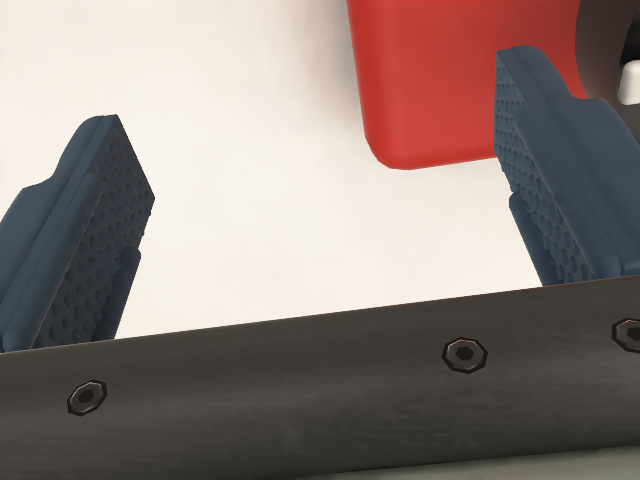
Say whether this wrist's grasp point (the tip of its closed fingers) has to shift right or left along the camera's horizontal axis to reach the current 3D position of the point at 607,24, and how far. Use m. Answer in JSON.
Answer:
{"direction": "right", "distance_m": 0.071}

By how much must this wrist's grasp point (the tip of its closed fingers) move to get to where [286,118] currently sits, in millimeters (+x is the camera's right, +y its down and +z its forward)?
(-15, -36, 153)

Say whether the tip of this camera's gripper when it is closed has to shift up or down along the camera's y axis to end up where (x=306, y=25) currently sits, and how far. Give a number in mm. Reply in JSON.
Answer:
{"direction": "up", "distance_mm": 73}

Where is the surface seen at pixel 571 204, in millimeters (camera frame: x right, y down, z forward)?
(41, -6, 93)

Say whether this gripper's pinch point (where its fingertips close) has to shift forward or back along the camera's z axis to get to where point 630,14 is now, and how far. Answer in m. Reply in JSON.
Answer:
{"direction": "back", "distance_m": 0.025}

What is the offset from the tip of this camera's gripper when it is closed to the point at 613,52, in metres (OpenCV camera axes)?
(0.071, -0.015, -0.018)

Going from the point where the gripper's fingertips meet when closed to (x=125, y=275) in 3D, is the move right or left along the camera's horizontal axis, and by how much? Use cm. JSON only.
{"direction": "left", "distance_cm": 4.3}

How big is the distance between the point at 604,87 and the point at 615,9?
0.019 meters

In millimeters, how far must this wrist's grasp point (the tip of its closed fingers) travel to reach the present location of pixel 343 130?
162

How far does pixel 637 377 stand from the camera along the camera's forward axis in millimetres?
56

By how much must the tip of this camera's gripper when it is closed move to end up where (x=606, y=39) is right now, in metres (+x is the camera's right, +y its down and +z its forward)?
(0.071, -0.019, -0.015)

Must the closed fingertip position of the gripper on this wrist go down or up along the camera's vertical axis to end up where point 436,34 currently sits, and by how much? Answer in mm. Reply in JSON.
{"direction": "up", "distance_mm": 48}

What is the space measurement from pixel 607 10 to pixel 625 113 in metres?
0.025

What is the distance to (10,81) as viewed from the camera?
28.8cm

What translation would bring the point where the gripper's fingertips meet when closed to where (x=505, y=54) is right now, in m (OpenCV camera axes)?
(0.046, -0.015, -0.017)

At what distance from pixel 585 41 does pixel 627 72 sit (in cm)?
3.0

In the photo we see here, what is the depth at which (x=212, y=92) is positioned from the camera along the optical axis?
0.294m

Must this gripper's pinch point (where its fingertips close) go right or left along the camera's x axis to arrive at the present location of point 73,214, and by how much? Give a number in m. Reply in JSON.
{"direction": "left", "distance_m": 0.047}

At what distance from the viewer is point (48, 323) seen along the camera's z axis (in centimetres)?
10.4

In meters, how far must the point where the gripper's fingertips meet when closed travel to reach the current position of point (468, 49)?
0.100
